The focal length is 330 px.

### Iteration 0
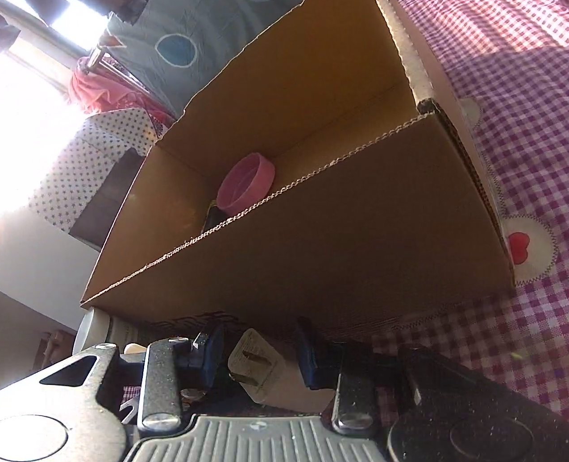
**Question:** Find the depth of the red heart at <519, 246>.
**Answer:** 5.1 inches


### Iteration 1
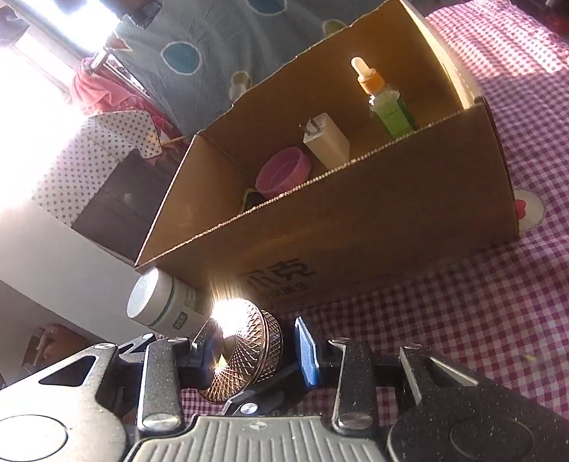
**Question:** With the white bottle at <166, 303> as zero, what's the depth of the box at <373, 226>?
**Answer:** -1.7 inches

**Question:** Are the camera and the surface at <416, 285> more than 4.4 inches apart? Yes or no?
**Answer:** yes

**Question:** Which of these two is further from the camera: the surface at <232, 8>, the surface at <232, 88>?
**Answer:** the surface at <232, 88>

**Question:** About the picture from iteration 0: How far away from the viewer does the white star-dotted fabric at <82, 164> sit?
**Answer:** 40.6 inches


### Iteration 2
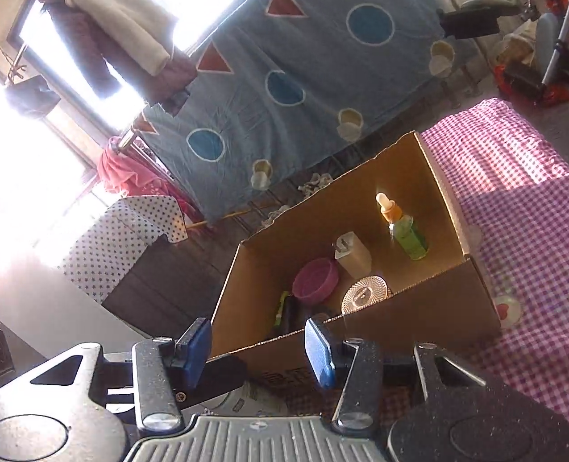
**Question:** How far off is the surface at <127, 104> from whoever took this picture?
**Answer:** 73.9 inches

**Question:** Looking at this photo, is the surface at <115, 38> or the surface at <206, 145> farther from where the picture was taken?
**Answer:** the surface at <206, 145>

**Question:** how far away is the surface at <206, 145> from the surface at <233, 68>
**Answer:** 17.3 inches

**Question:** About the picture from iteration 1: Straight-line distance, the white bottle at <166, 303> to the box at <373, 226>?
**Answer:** 6.4 inches

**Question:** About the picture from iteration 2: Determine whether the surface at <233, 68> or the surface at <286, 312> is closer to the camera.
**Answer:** the surface at <286, 312>

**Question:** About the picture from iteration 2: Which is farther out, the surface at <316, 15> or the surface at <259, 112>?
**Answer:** the surface at <259, 112>

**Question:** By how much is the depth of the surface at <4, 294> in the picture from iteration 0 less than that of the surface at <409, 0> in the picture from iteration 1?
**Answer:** 16.4 inches

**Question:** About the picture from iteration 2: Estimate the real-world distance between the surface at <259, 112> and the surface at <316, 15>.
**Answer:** 21.4 inches

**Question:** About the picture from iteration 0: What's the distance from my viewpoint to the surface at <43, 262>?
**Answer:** 31.5 inches

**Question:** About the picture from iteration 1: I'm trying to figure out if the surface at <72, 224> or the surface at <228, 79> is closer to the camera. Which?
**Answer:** the surface at <72, 224>

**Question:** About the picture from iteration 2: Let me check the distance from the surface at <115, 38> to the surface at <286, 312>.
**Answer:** 42.3 inches

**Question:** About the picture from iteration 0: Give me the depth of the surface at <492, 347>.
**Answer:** 4.7 inches

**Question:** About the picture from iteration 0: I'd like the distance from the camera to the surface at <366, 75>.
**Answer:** 9.9 inches

